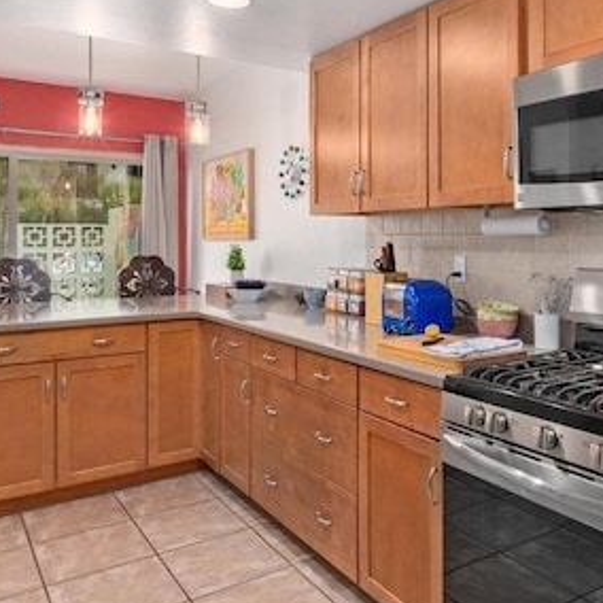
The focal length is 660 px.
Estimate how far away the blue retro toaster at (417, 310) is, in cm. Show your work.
Opposite edges: (381, 305), (454, 305)
Real size ~ 28.3 cm
Apparent size = 454 - 381 = 73 px
Depth = focal length * real size / apparent size = 660 * 28.3 / 73 = 255.9 cm
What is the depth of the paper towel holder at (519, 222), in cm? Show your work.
Opposite edges: (479, 221), (550, 224)
Real size ~ 25.2 cm
Apparent size = sqrt((550 - 479)**2 + (224 - 221)**2) = 71 px
Depth = focal length * real size / apparent size = 660 * 25.2 / 71 = 234.3 cm
